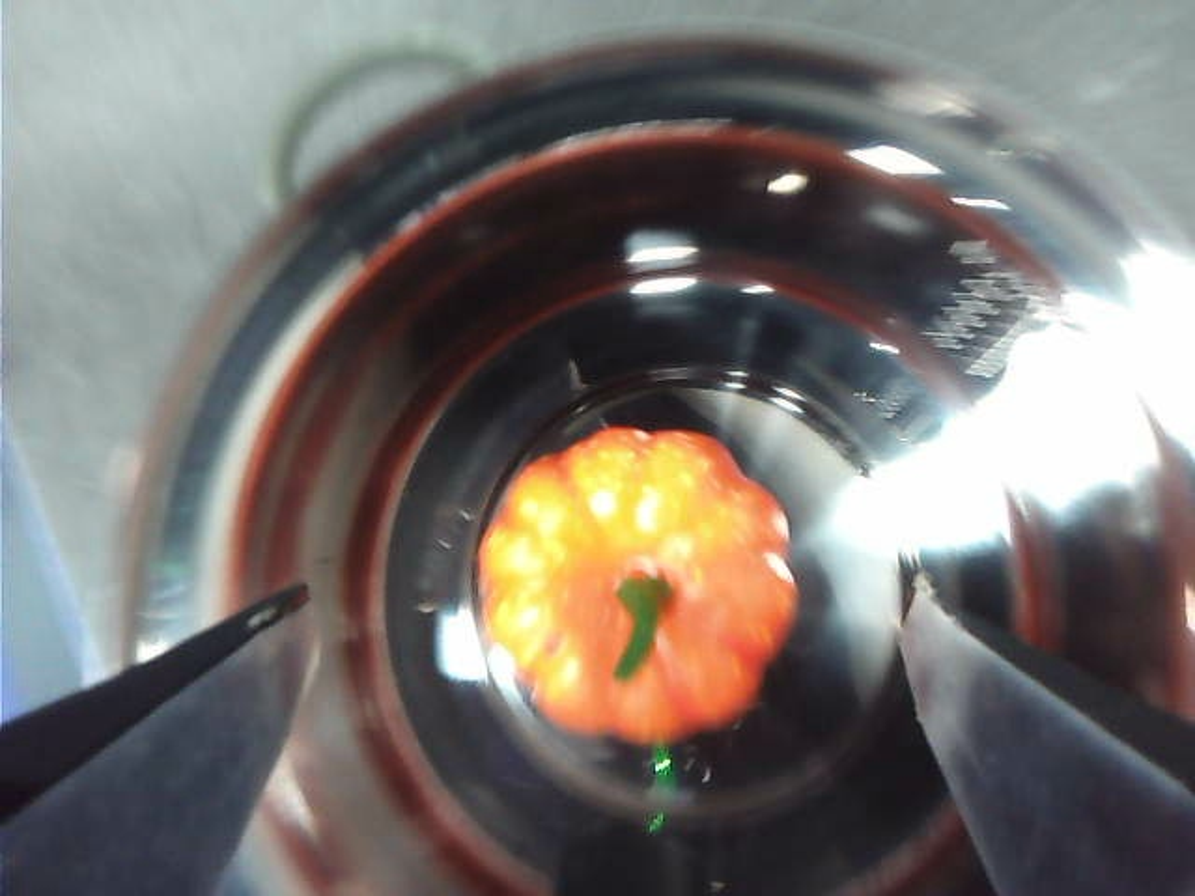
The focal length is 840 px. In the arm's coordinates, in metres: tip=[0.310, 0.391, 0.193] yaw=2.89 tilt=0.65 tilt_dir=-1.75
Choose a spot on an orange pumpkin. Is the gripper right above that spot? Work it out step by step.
Orange pumpkin: at (641, 592)
Spot straight below the gripper: (622, 632)
Error right in the picture ~ 0.004 m
Error up in the picture ~ 0.009 m
Picture right, in the arm's axes = (cos(yaw), sin(yaw)) = (cos(2.89), sin(2.89)) = (-0.969, 0.249)
Picture up, in the arm's axes = (-sin(yaw), cos(yaw)) = (-0.249, -0.969)
Move = error right * picture right + error up * picture up = 0.004 * (-0.969, 0.249) + 0.009 * (-0.249, -0.969) = (-0.006, -0.008) m
Target = tip + move = (0.310, 0.391) + (-0.006, -0.008) = (0.304, 0.383) m
Length of the move = sqrt((-0.006)**2 + (-0.008)**2) = 0.010 m
Lined up (within 0.02 m)? 0.010 < 0.02, so yes
